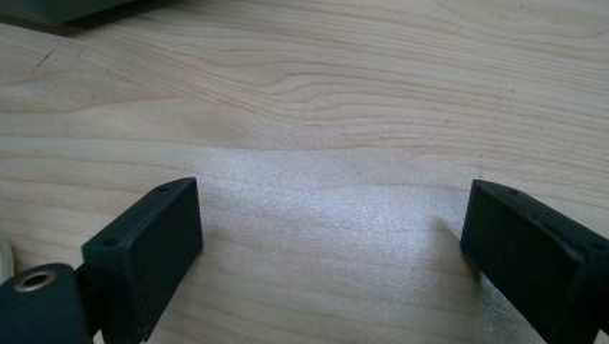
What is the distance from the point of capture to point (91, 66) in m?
0.11

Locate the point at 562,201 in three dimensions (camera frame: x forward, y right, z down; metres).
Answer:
(0.087, 0.072, 0.008)

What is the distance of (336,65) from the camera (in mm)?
108

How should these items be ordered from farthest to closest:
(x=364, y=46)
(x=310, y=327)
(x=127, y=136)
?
(x=364, y=46) > (x=127, y=136) > (x=310, y=327)

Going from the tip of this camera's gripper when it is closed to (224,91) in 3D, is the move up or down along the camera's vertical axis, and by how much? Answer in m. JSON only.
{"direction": "up", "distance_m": 0.033}

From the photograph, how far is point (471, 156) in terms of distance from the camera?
92mm

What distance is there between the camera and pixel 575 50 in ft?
0.37

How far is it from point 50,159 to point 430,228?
0.352 feet

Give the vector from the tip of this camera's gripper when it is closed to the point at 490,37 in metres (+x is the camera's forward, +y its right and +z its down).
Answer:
(0.003, 0.061, -0.057)

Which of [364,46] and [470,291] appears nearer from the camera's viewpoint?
[470,291]

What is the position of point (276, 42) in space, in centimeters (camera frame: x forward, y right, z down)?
(11.3, -1.0, -4.7)

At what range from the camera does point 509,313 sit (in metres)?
0.07

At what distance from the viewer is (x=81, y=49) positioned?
0.11 m

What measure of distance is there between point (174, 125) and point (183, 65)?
0.03m

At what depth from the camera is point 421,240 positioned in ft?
0.27

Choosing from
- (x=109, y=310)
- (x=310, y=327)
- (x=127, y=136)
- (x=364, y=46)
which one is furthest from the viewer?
(x=364, y=46)

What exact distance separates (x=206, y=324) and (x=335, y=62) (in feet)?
0.29

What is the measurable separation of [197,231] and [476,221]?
6.3 centimetres

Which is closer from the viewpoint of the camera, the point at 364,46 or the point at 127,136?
the point at 127,136

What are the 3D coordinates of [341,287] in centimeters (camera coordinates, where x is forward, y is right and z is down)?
(7.6, 0.9, 2.8)

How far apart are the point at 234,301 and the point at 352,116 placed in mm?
62

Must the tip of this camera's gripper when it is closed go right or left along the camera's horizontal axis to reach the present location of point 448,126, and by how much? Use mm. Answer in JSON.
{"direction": "right", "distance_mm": 36}

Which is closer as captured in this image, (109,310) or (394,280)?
(109,310)

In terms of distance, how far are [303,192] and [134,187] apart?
4.6cm

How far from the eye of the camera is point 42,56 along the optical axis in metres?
0.11

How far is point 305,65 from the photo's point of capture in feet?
0.35

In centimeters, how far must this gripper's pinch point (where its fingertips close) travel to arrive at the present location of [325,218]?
3.0
